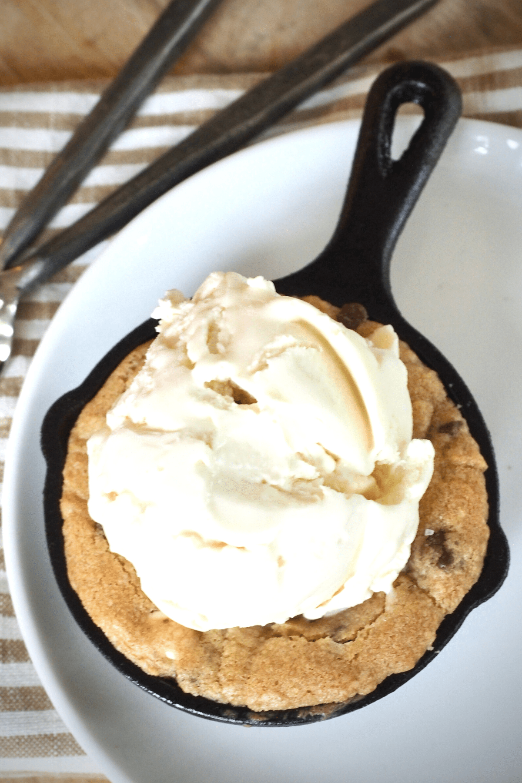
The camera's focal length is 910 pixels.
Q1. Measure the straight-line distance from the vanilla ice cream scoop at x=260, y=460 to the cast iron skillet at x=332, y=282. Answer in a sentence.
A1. The actual distance between the vanilla ice cream scoop at x=260, y=460 and the cast iron skillet at x=332, y=282 is close to 3.0 inches.

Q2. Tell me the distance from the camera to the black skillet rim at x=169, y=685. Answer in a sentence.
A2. The black skillet rim at x=169, y=685 sits 9.3 inches from the camera.

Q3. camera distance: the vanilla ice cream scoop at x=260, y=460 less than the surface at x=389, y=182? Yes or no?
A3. Yes

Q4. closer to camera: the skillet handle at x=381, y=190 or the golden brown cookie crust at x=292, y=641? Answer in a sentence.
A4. Between the skillet handle at x=381, y=190 and the golden brown cookie crust at x=292, y=641, the lens is nearest to the golden brown cookie crust.

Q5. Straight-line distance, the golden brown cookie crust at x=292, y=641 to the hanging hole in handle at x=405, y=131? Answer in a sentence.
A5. Measured point to point, the golden brown cookie crust at x=292, y=641 and the hanging hole in handle at x=405, y=131 are 6.5 inches apart.

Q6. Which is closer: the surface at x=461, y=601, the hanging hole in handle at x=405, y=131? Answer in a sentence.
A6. Comparing the surface at x=461, y=601 with the hanging hole in handle at x=405, y=131, the nearer to the camera is the surface at x=461, y=601.

